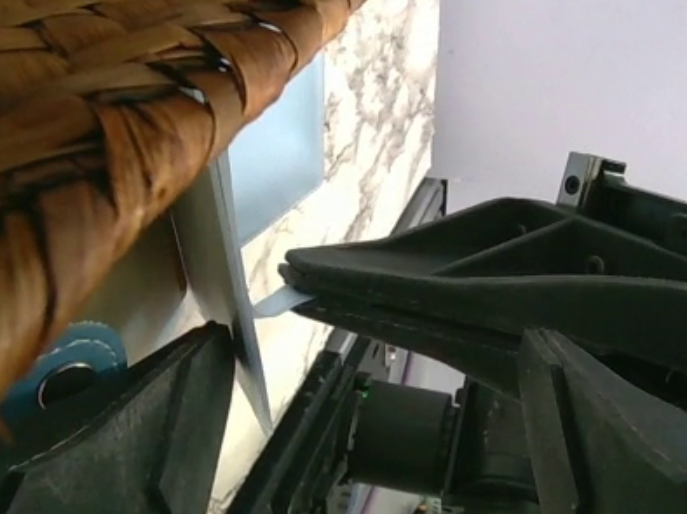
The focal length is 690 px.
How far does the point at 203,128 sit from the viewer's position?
8.1 cm

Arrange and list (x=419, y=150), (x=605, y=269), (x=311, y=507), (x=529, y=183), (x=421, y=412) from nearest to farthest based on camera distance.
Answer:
1. (x=605, y=269)
2. (x=311, y=507)
3. (x=421, y=412)
4. (x=419, y=150)
5. (x=529, y=183)

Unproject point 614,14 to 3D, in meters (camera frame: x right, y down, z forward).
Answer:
(0.222, -0.199, 0.541)

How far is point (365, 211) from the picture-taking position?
0.416m

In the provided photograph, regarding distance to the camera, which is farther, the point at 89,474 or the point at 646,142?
the point at 646,142

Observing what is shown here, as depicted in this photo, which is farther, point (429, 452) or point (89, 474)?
point (429, 452)

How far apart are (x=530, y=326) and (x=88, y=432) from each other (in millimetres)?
101

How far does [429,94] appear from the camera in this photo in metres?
0.567

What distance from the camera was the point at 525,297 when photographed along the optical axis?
156 millimetres

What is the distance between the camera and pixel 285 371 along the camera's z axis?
12.53 inches

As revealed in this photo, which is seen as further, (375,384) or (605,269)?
(375,384)

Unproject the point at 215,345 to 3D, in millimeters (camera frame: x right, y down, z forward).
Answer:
(-25, 18, 140)

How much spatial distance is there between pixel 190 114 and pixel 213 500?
8.34 inches

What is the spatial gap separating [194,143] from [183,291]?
0.140 meters

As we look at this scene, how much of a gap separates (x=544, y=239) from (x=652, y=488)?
0.118m

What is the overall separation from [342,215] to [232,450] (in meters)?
0.147

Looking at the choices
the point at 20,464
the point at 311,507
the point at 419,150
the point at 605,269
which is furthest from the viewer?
the point at 419,150

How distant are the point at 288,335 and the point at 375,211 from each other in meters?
0.150

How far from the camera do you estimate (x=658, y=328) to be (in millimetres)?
146

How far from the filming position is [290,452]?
334 mm

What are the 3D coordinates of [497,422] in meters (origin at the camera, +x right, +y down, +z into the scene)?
(0.084, 0.090, 0.365)

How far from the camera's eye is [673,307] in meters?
0.144

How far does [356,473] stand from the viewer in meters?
0.397
